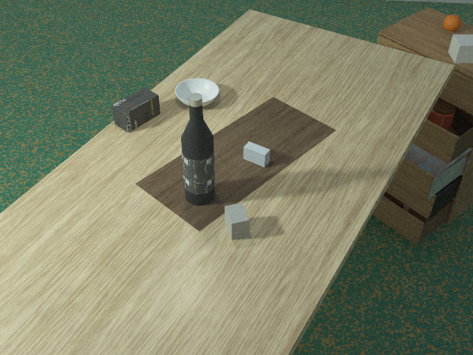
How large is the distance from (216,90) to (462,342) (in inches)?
47.97

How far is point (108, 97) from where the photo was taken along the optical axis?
313.7cm

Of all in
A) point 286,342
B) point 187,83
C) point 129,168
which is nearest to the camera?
point 286,342

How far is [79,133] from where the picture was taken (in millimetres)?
2911

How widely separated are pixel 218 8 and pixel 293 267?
289.7 cm

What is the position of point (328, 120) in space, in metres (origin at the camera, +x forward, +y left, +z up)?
(1.740, -0.271, 0.166)

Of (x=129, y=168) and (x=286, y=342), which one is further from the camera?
(x=129, y=168)

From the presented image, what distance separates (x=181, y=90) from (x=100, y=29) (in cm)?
209.8

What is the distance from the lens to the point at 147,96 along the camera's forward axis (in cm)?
170.8

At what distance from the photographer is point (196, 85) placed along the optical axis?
1.836 meters

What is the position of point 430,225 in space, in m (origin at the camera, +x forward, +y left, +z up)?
(2.371, -0.778, -0.191)

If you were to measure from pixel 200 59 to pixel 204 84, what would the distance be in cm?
19.1

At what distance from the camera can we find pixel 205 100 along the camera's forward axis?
180.4 centimetres

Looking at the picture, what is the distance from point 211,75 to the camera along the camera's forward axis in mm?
1919

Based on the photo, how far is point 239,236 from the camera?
1392 mm

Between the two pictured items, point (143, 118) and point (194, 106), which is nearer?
point (194, 106)

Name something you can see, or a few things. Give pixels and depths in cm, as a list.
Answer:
- bottle [198,156]: 136.6 cm
- block [236,221]: 136.2 cm

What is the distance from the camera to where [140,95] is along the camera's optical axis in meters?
1.710
